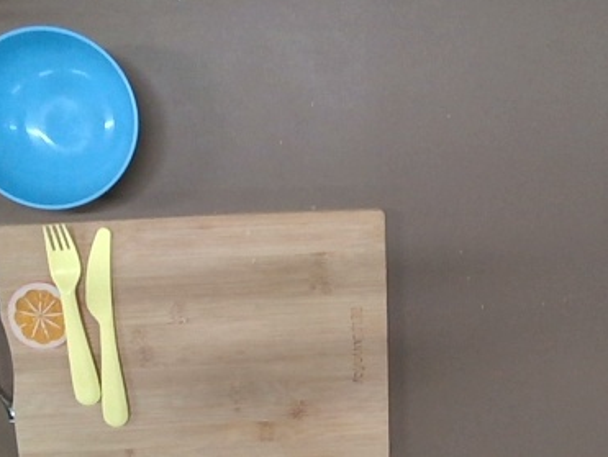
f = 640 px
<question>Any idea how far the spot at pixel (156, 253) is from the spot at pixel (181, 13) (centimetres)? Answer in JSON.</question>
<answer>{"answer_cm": 19.7}</answer>
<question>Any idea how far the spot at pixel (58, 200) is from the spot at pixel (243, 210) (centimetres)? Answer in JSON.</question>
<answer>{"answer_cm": 14.8}</answer>
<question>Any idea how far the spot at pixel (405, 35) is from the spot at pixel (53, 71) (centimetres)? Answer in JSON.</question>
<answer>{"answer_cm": 28.6}</answer>
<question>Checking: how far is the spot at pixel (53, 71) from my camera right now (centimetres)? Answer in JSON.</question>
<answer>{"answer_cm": 51.0}</answer>
